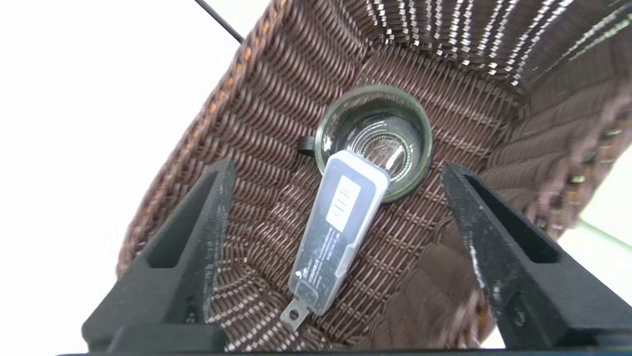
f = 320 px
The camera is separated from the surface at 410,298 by 195mm.
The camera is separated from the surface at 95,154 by 348mm.
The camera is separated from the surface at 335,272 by 207mm.
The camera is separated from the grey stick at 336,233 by 197mm.
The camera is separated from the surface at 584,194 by 128mm.
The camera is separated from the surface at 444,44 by 231mm.
